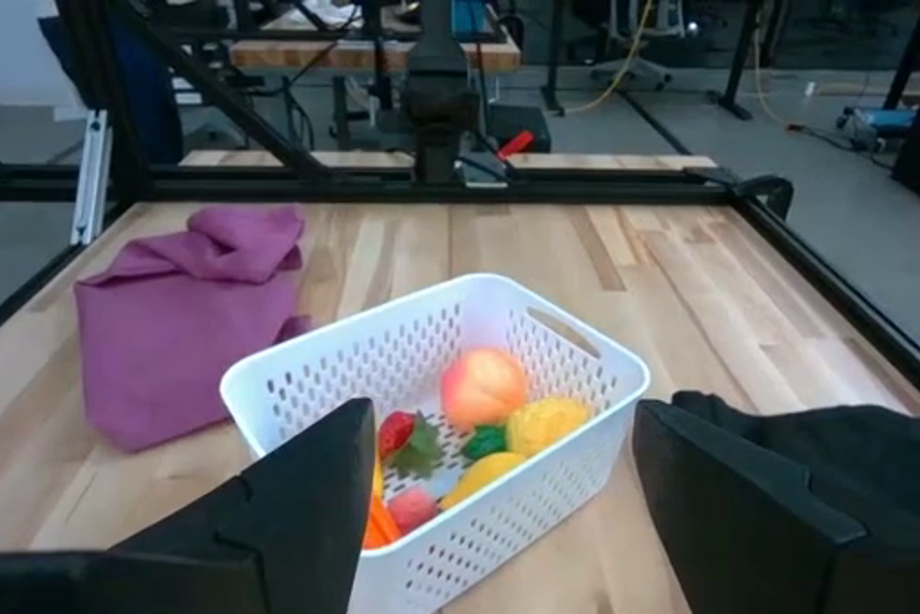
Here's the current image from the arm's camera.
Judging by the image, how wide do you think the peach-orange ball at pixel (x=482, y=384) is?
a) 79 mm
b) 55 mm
b

